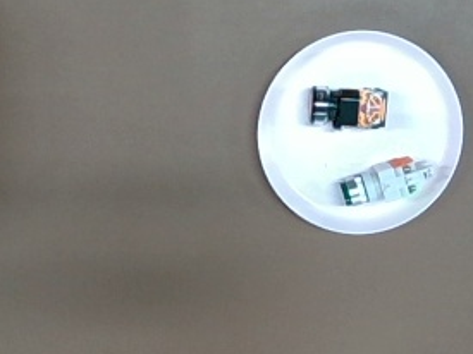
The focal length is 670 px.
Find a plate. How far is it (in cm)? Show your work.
Location: (305, 158)
Endpoints: (258, 132), (461, 132)
Size in pixels = 461 - 258 = 203 px
Real size ~ 18.4 cm
Distance from the camera = focal length * real size / size in pixels = 670 * 18.4 / 203 = 60.7 cm
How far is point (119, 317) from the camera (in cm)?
66.2
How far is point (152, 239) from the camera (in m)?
0.647
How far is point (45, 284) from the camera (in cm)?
66.1
